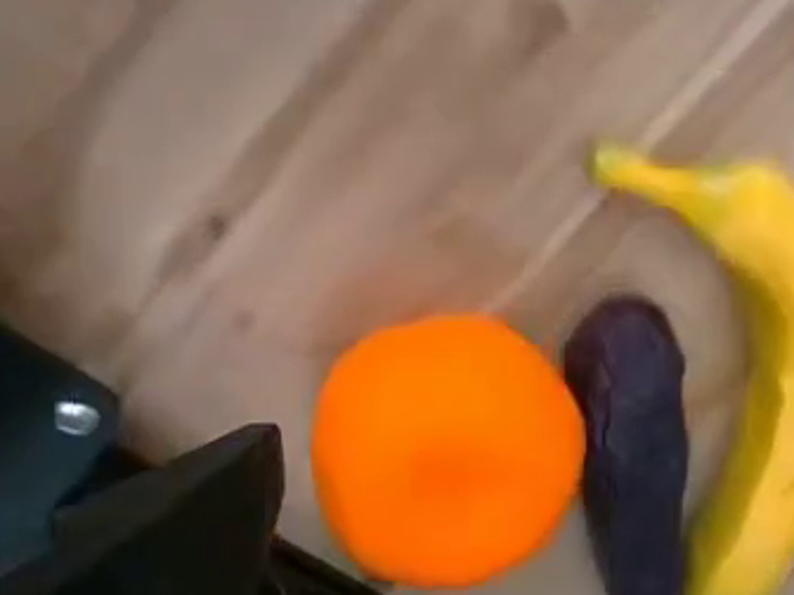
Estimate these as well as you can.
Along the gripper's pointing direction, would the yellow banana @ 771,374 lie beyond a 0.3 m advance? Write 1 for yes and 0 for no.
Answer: 0
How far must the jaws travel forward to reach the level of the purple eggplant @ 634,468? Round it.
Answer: 0.13 m
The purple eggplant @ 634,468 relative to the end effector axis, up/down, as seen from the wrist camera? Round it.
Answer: down by 0.07 m
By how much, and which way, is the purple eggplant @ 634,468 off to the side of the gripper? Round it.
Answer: right by 0.03 m
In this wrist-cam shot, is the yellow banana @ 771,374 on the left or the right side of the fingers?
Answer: right
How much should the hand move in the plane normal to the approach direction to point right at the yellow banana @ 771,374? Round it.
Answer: right by 0.08 m, down by 0.04 m
